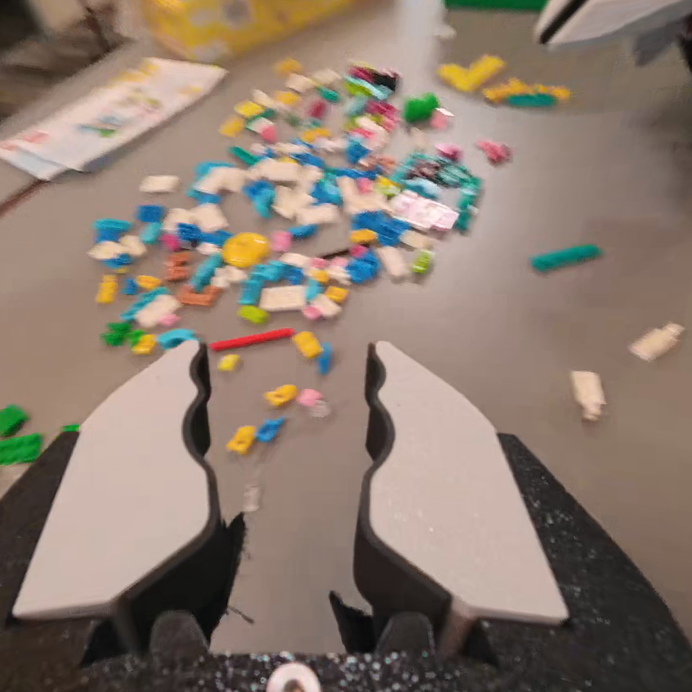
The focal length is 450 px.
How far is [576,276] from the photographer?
260 mm

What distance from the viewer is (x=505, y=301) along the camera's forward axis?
0.834 feet

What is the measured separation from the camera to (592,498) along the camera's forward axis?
0.18m

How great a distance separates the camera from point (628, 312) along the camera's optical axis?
9.50 inches

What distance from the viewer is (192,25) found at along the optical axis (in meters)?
0.49

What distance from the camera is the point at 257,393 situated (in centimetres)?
23.0

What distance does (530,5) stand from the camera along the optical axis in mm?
478

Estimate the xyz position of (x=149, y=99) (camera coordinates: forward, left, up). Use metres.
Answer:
(0.474, 0.210, 0.256)

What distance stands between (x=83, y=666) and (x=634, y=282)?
27.7 centimetres

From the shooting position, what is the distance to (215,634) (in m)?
0.16

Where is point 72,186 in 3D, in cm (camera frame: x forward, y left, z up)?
(39.1, 24.9, 14.2)

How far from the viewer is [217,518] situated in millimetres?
70

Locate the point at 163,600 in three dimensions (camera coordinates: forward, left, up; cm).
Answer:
(6.1, 2.7, -3.8)
